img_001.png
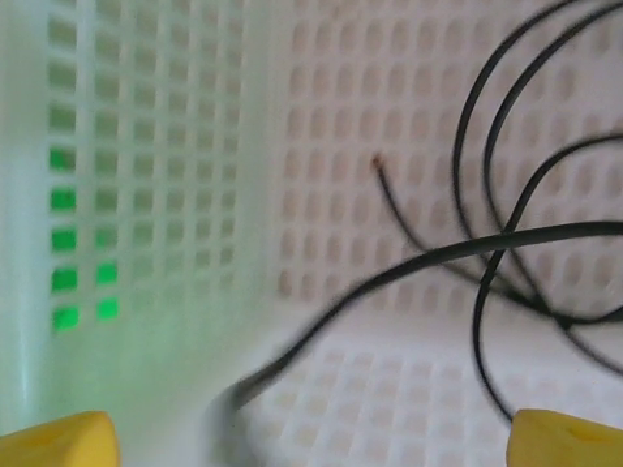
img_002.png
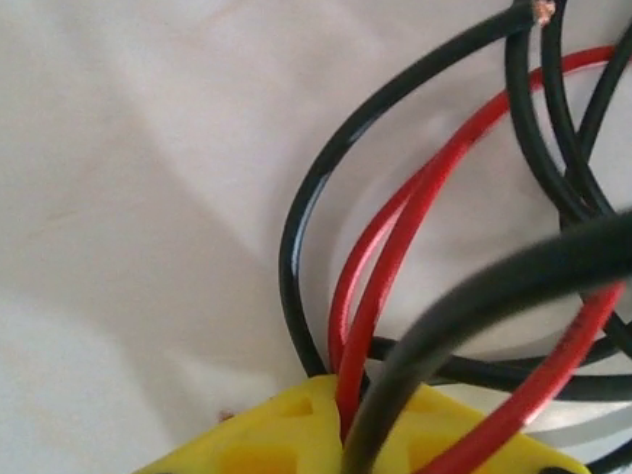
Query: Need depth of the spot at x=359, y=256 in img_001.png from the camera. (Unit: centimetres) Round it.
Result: It's roughly 20 cm from the lens.
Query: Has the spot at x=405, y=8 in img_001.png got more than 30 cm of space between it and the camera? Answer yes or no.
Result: no
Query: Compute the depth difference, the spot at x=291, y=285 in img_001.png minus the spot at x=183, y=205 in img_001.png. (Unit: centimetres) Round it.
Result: Approximately 3 cm.
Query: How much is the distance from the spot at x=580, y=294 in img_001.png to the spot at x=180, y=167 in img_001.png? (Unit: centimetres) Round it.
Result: 14 cm
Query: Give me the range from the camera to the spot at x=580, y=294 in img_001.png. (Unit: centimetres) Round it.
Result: I'd estimate 18 cm.
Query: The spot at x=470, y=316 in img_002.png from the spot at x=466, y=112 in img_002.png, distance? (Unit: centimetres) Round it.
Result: Best guess: 6 cm.
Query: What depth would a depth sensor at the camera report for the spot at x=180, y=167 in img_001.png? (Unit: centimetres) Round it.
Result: Its depth is about 17 cm.
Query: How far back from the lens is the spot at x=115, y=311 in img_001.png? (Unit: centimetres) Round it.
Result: Its depth is about 15 cm.
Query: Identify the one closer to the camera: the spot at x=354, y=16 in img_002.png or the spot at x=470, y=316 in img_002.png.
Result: The spot at x=470, y=316 in img_002.png is closer to the camera.
